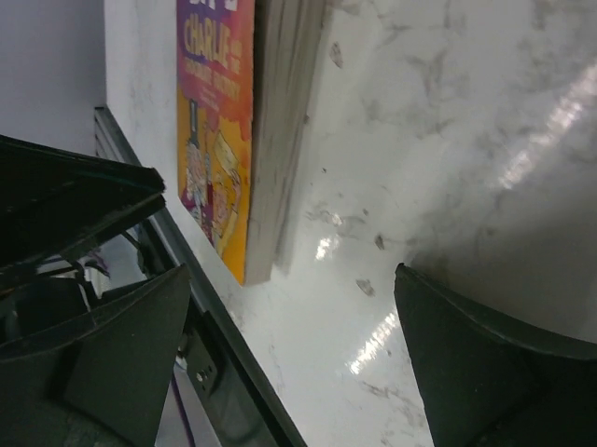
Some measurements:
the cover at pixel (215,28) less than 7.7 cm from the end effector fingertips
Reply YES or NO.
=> NO.
